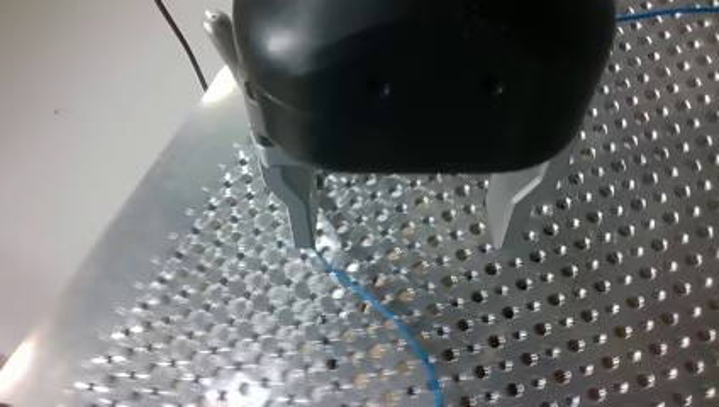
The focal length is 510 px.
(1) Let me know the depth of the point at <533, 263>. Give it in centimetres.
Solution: It's 31.9 cm away.
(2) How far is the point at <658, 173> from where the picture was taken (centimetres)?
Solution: The point at <658, 173> sits about 32.6 cm away.
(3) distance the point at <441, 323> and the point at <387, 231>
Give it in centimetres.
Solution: It comes to 6.8 cm.
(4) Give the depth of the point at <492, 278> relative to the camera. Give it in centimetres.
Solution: 31.9 cm.
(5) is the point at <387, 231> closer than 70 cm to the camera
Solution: yes
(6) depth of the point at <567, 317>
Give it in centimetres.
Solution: It's roughly 30.5 cm from the lens.
